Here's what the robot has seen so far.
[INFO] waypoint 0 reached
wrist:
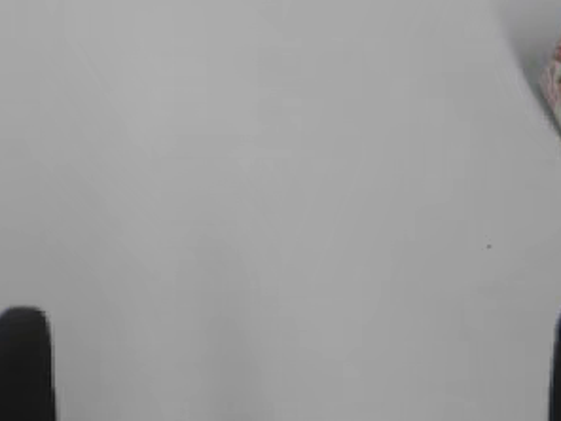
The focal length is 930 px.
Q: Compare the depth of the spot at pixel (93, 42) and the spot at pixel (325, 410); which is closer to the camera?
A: the spot at pixel (325, 410)
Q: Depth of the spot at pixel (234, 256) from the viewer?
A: approx. 29.6 centimeters
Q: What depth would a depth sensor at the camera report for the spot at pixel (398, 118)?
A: approx. 32.6 centimeters
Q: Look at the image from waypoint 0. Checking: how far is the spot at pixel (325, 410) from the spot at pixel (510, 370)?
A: approx. 5.6 centimeters
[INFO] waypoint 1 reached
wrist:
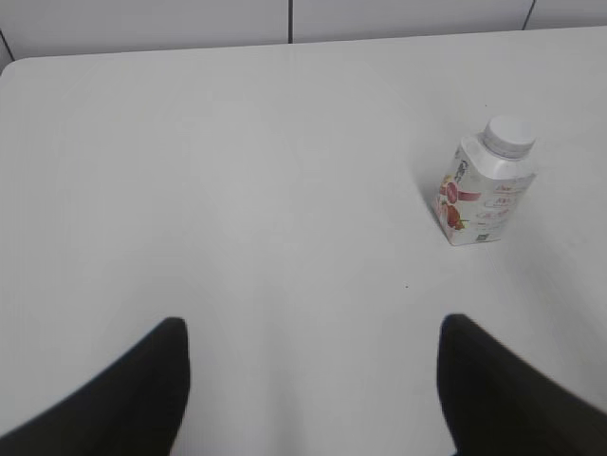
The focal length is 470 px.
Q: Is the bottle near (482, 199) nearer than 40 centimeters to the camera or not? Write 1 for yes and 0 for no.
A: 1
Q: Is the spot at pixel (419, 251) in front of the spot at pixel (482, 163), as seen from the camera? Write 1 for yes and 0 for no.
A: 0
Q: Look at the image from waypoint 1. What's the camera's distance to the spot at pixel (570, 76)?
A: approx. 48.9 centimeters
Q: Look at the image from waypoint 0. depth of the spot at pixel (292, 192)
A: approx. 30.9 centimeters
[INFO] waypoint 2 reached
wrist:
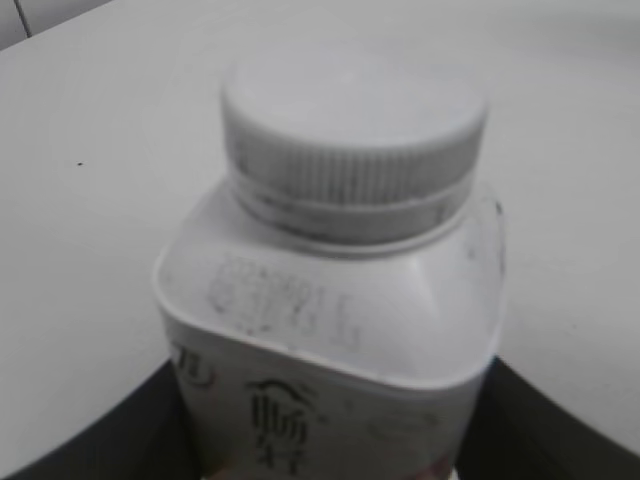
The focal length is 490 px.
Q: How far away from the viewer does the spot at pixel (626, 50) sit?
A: approx. 38.8 centimeters
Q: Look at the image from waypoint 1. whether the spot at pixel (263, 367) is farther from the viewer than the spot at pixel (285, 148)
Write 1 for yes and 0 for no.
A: 0
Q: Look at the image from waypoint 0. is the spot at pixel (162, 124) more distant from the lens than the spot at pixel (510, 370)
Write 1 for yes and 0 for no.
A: 1
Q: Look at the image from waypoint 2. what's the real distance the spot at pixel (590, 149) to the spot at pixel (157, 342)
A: approx. 25.1 centimeters
